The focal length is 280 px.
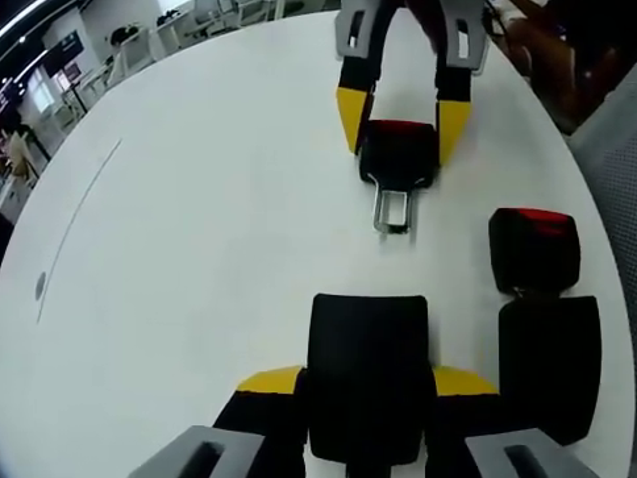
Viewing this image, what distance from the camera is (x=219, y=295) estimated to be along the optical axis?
0.168m

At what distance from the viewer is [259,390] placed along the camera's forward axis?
0.087 meters

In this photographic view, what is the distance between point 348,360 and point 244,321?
7.6 centimetres

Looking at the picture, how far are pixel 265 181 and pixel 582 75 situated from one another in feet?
2.762

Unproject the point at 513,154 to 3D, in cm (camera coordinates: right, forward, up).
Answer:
(15.3, 17.6, 6.8)

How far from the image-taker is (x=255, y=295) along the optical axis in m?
0.163

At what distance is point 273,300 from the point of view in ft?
0.521

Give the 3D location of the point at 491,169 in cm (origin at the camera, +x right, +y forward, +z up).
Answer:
(12.6, 17.3, 5.2)

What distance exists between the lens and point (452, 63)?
0.138m

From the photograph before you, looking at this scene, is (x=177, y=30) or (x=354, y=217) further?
(x=177, y=30)

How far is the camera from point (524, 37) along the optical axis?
0.532m

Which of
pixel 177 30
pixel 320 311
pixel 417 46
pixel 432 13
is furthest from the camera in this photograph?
pixel 177 30

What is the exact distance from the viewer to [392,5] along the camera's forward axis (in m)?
0.143

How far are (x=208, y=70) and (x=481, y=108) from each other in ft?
1.343

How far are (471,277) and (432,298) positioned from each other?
0.027m

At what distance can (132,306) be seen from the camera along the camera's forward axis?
178 mm

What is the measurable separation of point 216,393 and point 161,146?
0.875 ft

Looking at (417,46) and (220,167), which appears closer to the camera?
(220,167)

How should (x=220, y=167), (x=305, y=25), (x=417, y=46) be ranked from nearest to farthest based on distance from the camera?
(x=220, y=167) → (x=417, y=46) → (x=305, y=25)

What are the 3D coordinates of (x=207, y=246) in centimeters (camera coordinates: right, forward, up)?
(-7.9, 18.8, -0.6)

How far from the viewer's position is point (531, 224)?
0.115 meters

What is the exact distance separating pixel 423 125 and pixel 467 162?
44 millimetres

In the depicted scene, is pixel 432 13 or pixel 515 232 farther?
pixel 432 13
